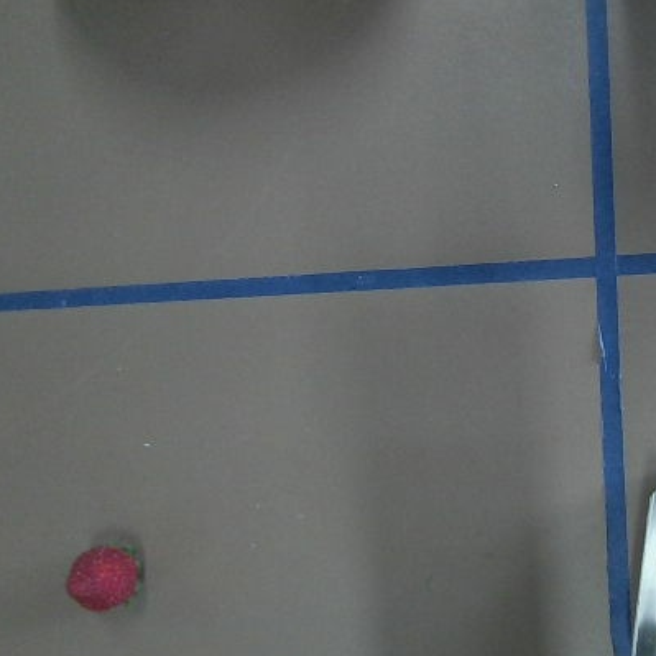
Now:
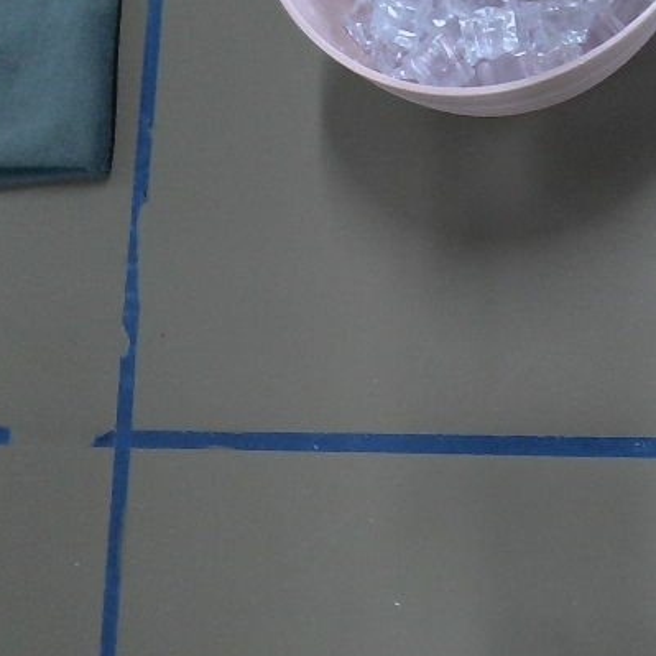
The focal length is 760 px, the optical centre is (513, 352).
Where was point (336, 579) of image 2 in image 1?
[89, 426]
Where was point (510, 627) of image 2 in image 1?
[251, 457]
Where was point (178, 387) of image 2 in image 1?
out of view
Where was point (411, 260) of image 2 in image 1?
[145, 115]
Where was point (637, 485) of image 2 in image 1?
[361, 316]
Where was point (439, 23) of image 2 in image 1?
out of view
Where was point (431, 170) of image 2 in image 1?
[160, 25]
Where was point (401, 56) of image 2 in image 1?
out of view
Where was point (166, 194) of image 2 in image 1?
out of view
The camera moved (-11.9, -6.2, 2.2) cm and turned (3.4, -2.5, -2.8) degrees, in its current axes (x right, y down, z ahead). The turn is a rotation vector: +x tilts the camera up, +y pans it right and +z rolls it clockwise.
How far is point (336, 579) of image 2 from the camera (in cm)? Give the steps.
Match in image 1: (89, 426)
Lens distortion: small
With the camera's turn undone = (89, 426) rotated by (-3.4, 2.5, 2.8) degrees = (125, 450)
Disparity in x = 125 − 336 = -211 px
Pixels from centre = 125 − 513 = -388 px
Depth = (focal length × move right − pixels from centre × move ahead) / disparity = (760 × (-11.9) − (-388) × 2.2) / (-211) = (-9044 − (-853.6)) / (-211) = -8190.4 / (-211) = 38.8 cm
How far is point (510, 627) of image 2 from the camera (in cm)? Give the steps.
Match in image 1: (251, 457)
Lens distortion: small
With the camera's turn undone = (251, 457) rotated by (-3.4, 2.5, 2.8) degrees = (279, 489)
Disparity in x = 279 − 510 = -231 px
Pixels from centre = 279 − 513 = -234 px
Depth = (focal length × move right − pixels from centre × move ahead) / disparity = (760 × (-11.9) − (-234) × 2.2) / (-231) = (-9044 − (-514.8)) / (-231) = -8529.2 / (-231) = 36.9 cm
